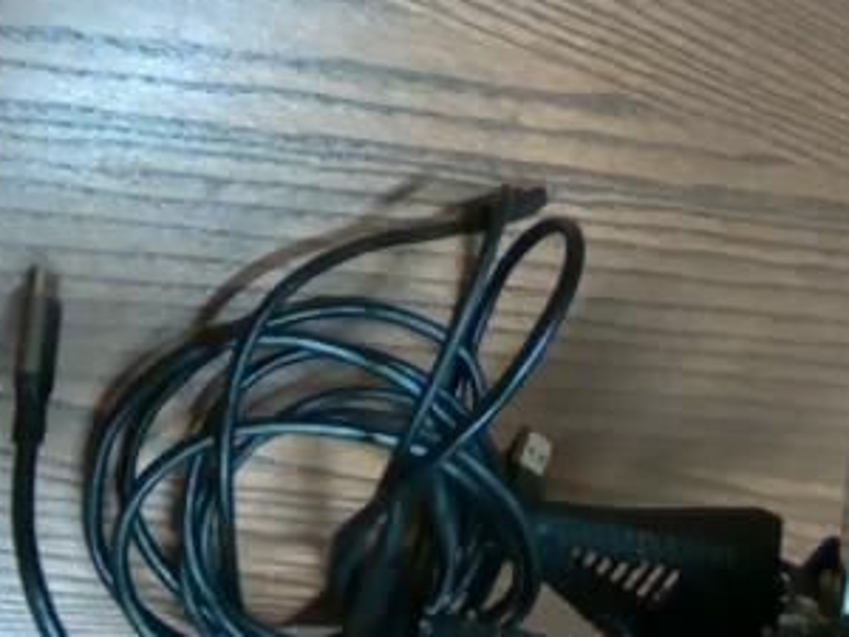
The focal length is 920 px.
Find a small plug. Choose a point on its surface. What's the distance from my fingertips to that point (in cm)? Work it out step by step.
Where the fingertips would meet: pixel (403, 635), depth ≈ 9.5 cm
Small plug: pixel (35, 355), depth ≈ 23.0 cm
Ahead = object depth - fingertip depth = 23.0 - 9.5 = 13.5 cm
Right of the fingertips ≈ -9.4 cm
Down from the fingertips ≈ -2.2 cm
Distance = √(ahead² + right² + down²) = √(13.5² + (-9.4)² + (-2.2)²) = 16.6 cm
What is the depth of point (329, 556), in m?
0.283
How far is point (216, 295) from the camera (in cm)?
25.0
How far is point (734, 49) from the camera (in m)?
0.317
